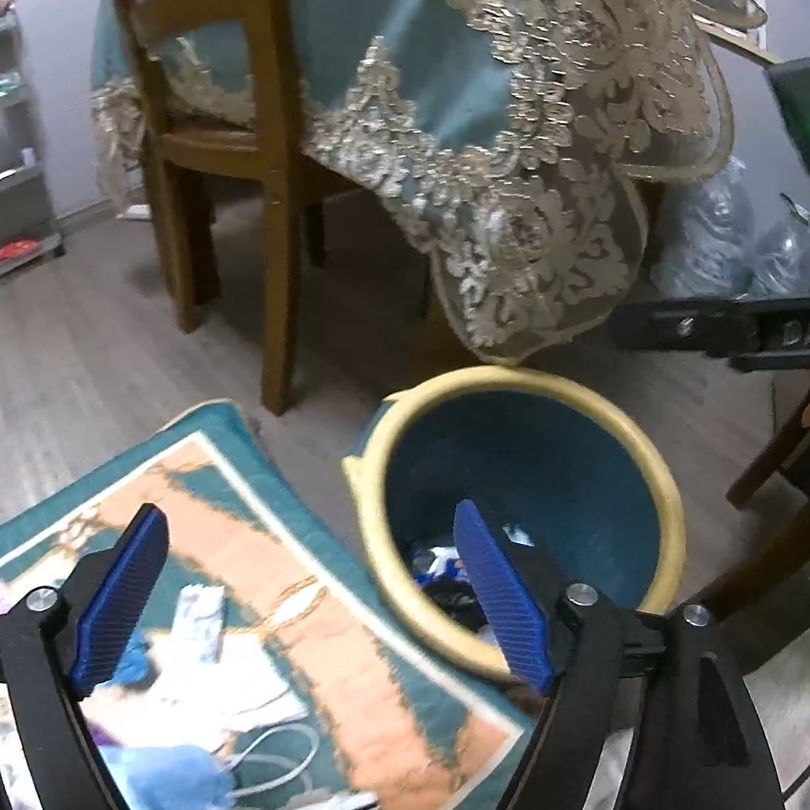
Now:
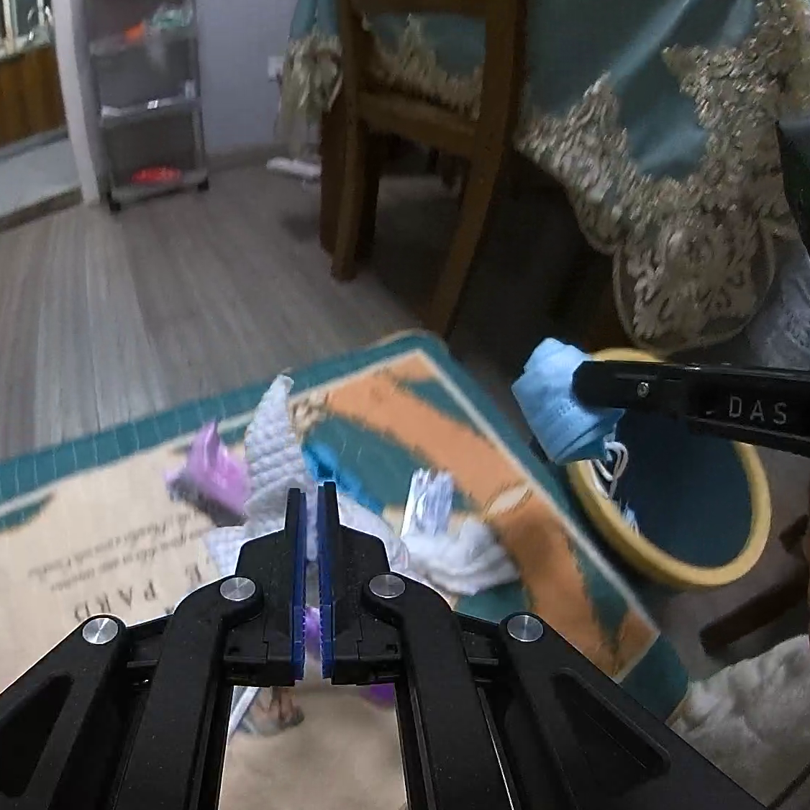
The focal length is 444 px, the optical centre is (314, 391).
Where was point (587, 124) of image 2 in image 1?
[367, 107]
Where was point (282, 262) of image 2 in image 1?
[130, 323]
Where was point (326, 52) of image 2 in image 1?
[124, 96]
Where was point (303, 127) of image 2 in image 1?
[122, 178]
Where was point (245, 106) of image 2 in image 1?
[91, 159]
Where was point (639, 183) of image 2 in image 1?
[438, 161]
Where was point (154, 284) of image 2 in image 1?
[12, 372]
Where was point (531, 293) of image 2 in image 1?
[397, 297]
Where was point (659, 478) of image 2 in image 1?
[547, 496]
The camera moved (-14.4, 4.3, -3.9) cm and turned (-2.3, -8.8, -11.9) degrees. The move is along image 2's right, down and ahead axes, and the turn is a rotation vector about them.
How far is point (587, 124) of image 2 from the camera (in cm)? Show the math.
In image 1: (367, 107)
Lens distortion: too large to triangulate
Estimated depth ≈ 34.3 cm
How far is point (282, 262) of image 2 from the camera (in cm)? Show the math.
In image 1: (130, 323)
Lens distortion: too large to triangulate
Estimated depth ≈ 98.7 cm
